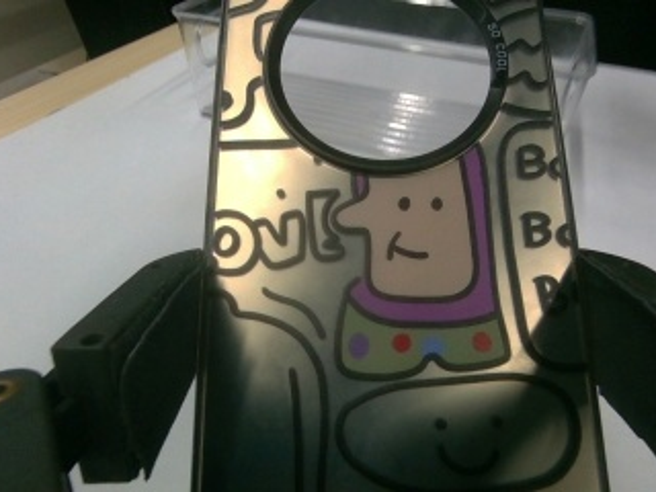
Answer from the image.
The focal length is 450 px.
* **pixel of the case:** [402, 255]
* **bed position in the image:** bed not found
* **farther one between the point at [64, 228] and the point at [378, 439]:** point at [64, 228]
